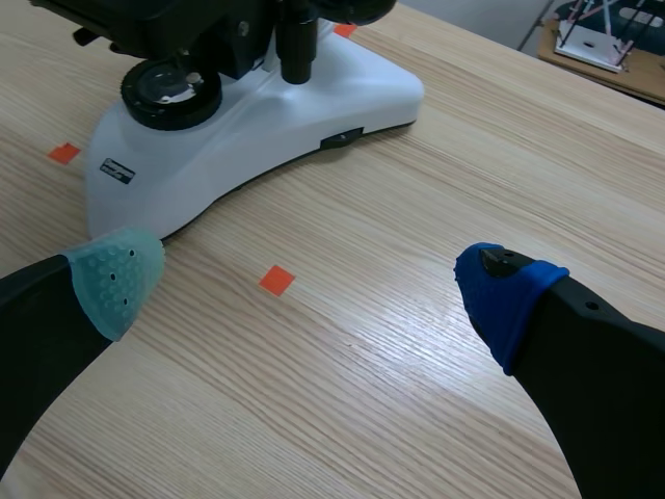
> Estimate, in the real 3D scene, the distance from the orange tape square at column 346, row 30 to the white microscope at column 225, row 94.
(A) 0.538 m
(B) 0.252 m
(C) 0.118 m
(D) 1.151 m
(B)
